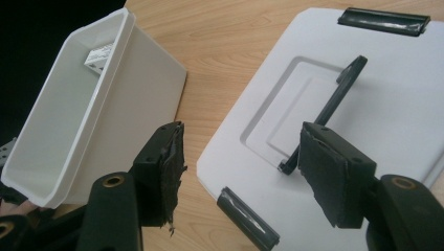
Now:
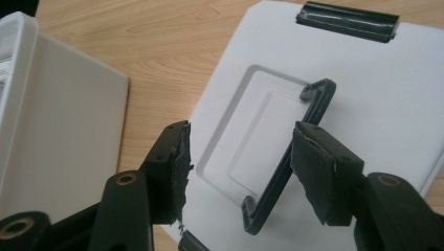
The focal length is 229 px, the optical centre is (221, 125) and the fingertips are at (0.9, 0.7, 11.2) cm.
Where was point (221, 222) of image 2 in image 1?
[258, 180]
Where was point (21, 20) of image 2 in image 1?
[126, 13]
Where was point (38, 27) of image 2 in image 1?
[135, 20]
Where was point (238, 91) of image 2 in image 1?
[282, 77]
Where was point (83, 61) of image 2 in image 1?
[158, 50]
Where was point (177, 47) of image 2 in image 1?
[231, 47]
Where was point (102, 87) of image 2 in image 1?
[168, 73]
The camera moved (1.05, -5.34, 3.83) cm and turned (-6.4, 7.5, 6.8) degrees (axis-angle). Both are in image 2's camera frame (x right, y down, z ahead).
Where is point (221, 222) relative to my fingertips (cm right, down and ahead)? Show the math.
Same point in image 1: (258, 180)
Lens distortion: small
Without the rotation = (258, 180) rotated by (6.4, -7.5, -6.8) degrees = (232, 150)
Parallax in y = 150 - 222 = -72 px
Pixels from centre = 150 - 125 = 25 px
Depth = (focal length * move down - pixels from centre * move ahead) / parallax = (229 * (-5.34) - 25 * 3.83) / (-72) = (-1222.86 - 95.75) / (-72) = -1318.61 / (-72) = 18.3 cm
Right of the camera = (x - centre x) * depth / focal length = (221 - 221) * 18.3 / 229 = 0.0 cm
Down from the camera = (y - centre y) * depth / focal length = (222 - 125) * 18.3 / 229 = 7.8 cm
Offset = (right, down, depth) - fingertips = (0.0, 7.8, 18.3) - (0.9, 0.7, 11.2) = (-0.9, 7.1, 7.1) cm
Between the fingers? no
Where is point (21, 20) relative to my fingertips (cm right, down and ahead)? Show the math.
Same point in image 1: (126, 13)
Lens distortion: small
Without the rotation = (126, 13) rotated by (6.4, -7.5, -6.8) degrees = (64, -15)
Parallax in x = 64 - 21 = 43 px
Pixels from centre = 64 - 221 = -157 px
Depth = (focal length * move right - pixels from centre * move ahead) / parallax = (229 * 1.05 - (-157) * 3.83) / 43 = (240.45 - (-601.31)) / 43 = 841.76 / 43 = 19.6 cm
Right of the camera ≈ -17.3 cm
Down from the camera ≈ -9.1 cm
Offset = (right, down, depth) - fingertips = (-17.3, -9.1, 19.6) - (0.9, 0.7, 11.2) = (-18.2, -9.8, 8.4) cm
Between the fingers? no
